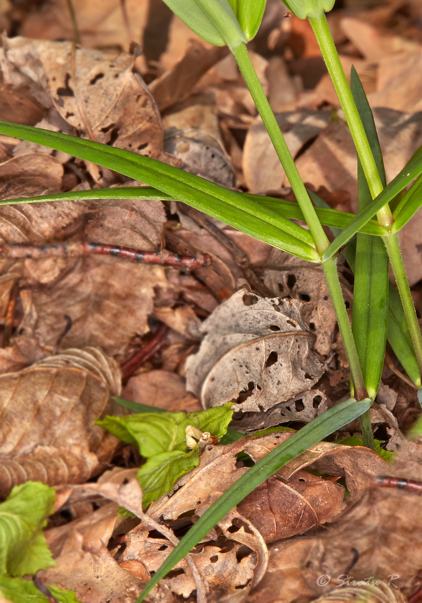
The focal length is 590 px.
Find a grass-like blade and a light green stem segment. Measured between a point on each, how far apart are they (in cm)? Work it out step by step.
Grass-like blade: pixel (369, 265), depth ≈ 10.3 cm
Light green stem segment: pixel (351, 112), depth ≈ 9.3 cm
Difference in the image plane ≈ 2.4 cm
Depth difference = 10.3 - 9.3 = 1.0 cm
Total distance = sqrt(difference in the image plane^2 + depth difference^2) = sqrt(2.4^2 + 1.0^2) = 2.6 cm
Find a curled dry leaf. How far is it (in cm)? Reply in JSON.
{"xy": [254, 354], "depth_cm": 11.1}
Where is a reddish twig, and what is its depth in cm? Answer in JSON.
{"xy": [144, 352], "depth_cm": 13.2}
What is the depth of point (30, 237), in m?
0.12
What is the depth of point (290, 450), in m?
0.09
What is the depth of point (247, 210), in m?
0.10
